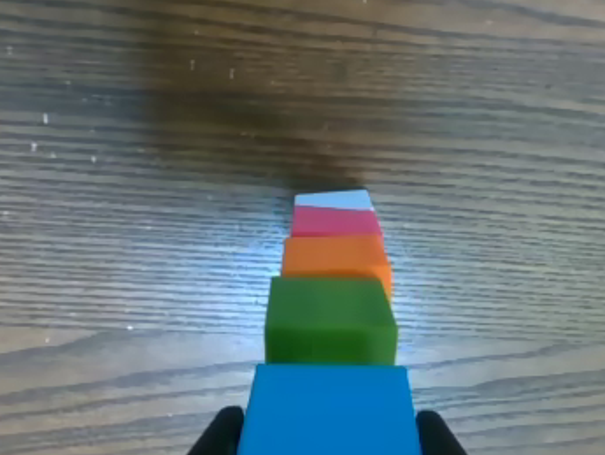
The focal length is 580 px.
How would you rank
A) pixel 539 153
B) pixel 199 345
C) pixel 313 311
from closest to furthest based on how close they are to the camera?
pixel 313 311 → pixel 539 153 → pixel 199 345

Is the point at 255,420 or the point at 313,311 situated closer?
the point at 255,420

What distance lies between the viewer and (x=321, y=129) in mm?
202

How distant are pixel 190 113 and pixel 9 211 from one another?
75 mm

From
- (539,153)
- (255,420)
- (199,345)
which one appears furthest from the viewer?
(199,345)

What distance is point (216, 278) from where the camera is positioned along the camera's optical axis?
216mm

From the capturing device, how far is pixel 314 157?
0.20 m

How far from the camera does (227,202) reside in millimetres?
208

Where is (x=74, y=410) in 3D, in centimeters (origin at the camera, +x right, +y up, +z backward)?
(-9.2, -7.4, -23.1)

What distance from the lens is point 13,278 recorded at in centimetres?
21.6

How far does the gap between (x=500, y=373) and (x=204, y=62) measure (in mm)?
163

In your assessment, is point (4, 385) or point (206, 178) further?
point (4, 385)

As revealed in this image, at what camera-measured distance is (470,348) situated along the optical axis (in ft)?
0.73

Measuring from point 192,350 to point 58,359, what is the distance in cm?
5.2

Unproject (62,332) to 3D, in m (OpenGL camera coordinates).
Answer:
(-0.092, -0.041, -0.222)

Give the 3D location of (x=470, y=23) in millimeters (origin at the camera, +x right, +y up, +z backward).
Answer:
(56, 67, -192)

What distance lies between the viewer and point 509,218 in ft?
0.69

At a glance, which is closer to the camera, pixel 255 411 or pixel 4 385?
pixel 255 411

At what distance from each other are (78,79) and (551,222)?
0.17 meters

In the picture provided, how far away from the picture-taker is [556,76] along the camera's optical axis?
0.645 feet

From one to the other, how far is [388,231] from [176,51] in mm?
95

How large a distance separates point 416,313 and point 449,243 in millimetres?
30

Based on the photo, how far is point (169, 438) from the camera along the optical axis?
235 millimetres
